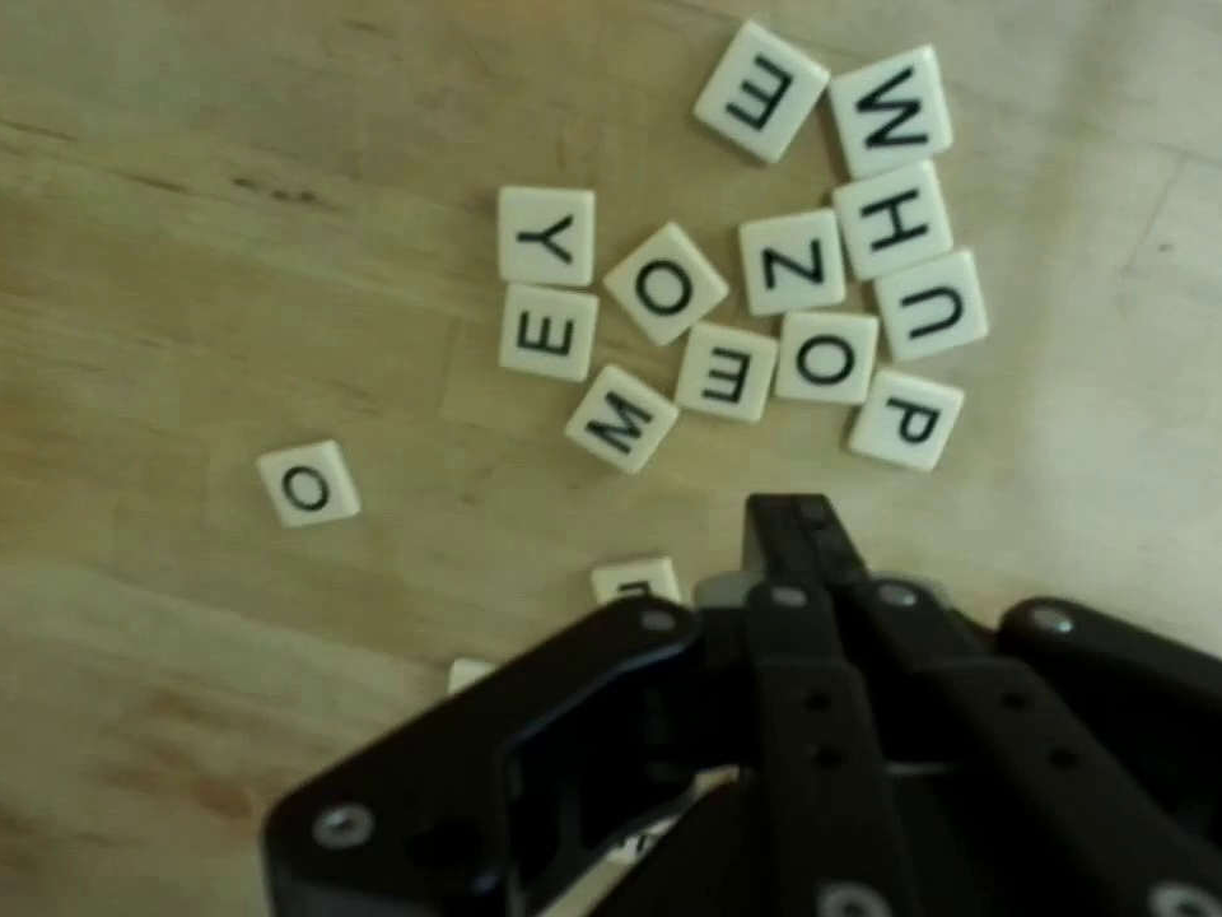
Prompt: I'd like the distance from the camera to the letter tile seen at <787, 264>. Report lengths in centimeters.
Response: 18.2 centimeters

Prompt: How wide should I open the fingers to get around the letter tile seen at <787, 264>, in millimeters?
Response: 19 millimeters

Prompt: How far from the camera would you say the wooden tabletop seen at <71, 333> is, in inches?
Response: 8.2 inches

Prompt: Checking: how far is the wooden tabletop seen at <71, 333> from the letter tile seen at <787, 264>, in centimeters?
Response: 15.8 centimeters

